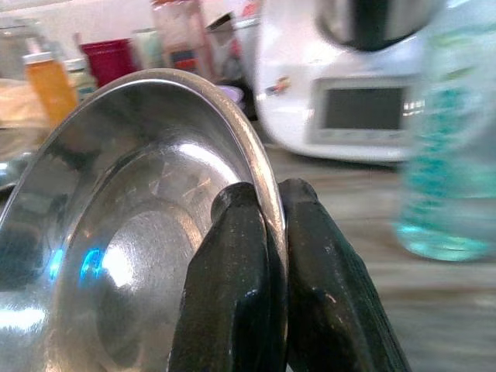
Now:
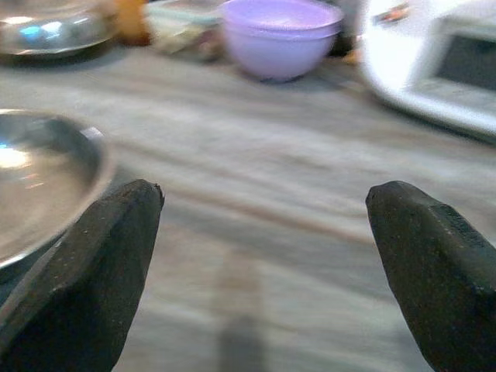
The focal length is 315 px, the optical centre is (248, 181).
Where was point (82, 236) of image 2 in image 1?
on the gripper
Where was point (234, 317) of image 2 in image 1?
out of view
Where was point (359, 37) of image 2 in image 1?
[260, 107]
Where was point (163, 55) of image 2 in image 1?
hidden
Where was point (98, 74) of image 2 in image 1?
hidden
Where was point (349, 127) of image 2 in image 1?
hidden
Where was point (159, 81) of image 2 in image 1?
hidden
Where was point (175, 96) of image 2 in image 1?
hidden
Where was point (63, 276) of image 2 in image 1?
on the gripper
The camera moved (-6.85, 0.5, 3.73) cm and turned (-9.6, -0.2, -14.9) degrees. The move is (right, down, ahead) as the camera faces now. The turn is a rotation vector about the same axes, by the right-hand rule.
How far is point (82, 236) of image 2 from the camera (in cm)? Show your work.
In image 1: it moves with the camera, so can't triangulate
Estimated depth ~ 6.5 cm
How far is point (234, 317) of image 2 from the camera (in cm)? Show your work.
In image 1: out of view, so can't triangulate
Estimated depth ~ 13.6 cm
